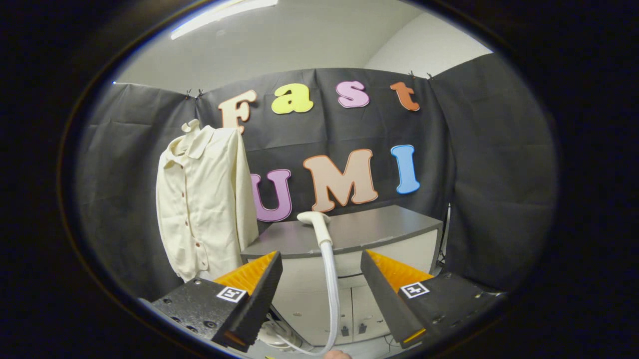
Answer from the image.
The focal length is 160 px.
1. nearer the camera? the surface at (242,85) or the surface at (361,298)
The surface at (361,298)
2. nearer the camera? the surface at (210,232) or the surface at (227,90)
The surface at (210,232)
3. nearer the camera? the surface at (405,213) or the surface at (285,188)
The surface at (405,213)
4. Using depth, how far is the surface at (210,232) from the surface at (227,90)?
~39.4 in
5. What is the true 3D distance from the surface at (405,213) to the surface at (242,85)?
~47.1 in
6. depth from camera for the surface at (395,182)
~30.5 in
